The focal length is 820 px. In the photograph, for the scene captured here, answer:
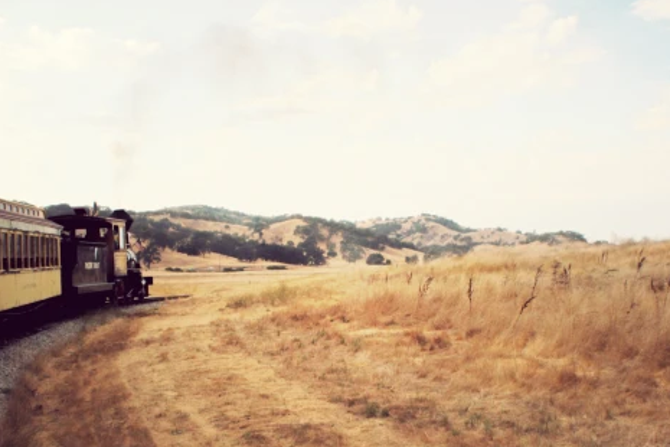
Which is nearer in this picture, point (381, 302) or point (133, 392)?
point (133, 392)

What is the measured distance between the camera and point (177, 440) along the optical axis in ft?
30.3

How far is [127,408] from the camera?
10.9 meters

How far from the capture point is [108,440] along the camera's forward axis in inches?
366

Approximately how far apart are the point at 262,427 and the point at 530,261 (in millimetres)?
16475

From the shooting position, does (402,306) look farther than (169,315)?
No

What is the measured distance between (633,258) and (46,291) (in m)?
15.5

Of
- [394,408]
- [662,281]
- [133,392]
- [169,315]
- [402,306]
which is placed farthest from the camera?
[169,315]

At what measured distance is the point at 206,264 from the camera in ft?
222

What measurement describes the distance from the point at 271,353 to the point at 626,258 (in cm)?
1130

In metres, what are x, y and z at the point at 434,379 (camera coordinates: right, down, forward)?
(1.36, 2.15, 11.14)

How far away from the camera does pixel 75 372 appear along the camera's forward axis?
14.0 metres

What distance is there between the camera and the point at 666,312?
11.2 m

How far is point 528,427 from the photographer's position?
861 centimetres

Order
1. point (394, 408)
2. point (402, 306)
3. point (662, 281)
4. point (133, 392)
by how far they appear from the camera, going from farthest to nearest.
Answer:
1. point (402, 306)
2. point (662, 281)
3. point (133, 392)
4. point (394, 408)

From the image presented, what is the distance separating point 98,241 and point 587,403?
67.7 ft

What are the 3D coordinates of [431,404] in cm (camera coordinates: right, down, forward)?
(118, 222, 993)

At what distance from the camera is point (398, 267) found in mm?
28396

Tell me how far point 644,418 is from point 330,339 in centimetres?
733

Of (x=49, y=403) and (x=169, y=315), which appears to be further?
(x=169, y=315)

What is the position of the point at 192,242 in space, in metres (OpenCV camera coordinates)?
(-12.87, 1.77, 73.29)

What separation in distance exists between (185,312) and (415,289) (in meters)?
9.09

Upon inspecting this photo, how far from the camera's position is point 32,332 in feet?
63.8
